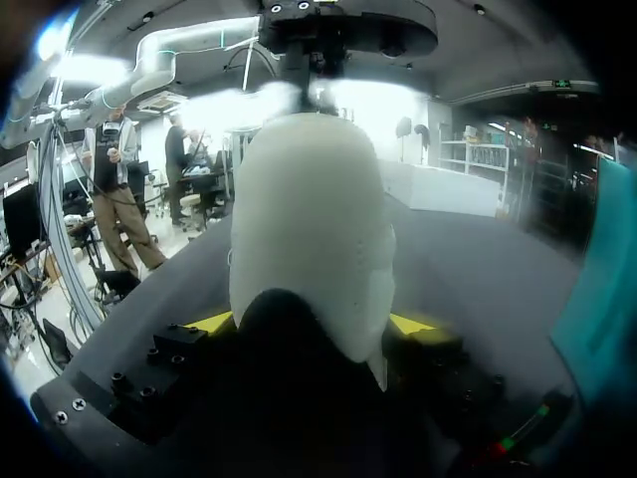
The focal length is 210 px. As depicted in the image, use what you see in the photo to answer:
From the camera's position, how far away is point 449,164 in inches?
157.15

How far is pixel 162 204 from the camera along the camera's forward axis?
359.9 centimetres

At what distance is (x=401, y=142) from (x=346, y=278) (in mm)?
5187

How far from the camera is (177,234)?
243.3 cm

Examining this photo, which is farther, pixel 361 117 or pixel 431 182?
pixel 361 117

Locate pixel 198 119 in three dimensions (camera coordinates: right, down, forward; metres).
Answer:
(-2.661, -2.867, 3.784)

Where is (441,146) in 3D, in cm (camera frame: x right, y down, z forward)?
(325.4, -238.3, 417.5)

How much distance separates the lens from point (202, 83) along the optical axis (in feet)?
11.182

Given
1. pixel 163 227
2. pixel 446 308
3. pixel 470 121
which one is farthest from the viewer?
pixel 470 121

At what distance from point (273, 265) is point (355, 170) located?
4.2cm

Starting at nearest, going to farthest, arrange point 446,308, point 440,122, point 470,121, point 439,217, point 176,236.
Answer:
point 446,308, point 439,217, point 176,236, point 470,121, point 440,122

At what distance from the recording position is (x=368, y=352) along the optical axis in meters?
0.079

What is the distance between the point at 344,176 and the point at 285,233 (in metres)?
0.026

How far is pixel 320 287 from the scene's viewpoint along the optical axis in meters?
0.069

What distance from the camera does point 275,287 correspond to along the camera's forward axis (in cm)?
6.9

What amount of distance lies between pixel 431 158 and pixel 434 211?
16.726 ft

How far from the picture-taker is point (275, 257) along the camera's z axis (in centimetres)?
6.9

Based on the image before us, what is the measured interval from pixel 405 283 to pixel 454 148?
5.364 metres

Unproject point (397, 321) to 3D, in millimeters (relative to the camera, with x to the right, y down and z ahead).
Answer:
(43, 40, 94)

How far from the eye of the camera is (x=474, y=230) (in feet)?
1.030

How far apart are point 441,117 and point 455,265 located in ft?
19.153

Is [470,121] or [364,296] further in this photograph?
[470,121]
